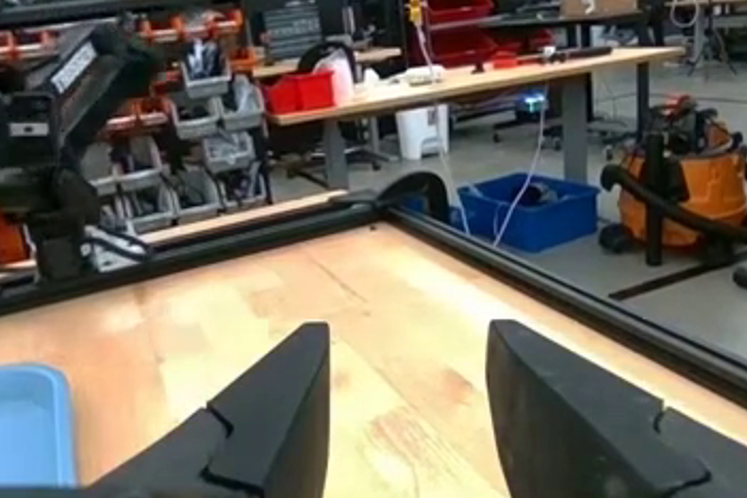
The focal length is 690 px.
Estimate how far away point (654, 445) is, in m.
0.066
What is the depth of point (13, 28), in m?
2.159
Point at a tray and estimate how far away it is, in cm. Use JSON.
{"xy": [7, 447], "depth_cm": 45.7}
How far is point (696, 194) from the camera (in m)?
2.411
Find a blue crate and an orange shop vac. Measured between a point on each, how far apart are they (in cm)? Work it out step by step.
Blue crate: pixel (552, 224), depth: about 288.5 cm
Orange shop vac: pixel (684, 194), depth: about 243.8 cm
Difference in the image plane: about 34.9 cm
Depth difference = 288.5 - 243.8 = 44.7 cm
Distance = sqrt(difference in the image plane^2 + depth difference^2) = sqrt(34.9^2 + 44.7^2) = 56.7 cm
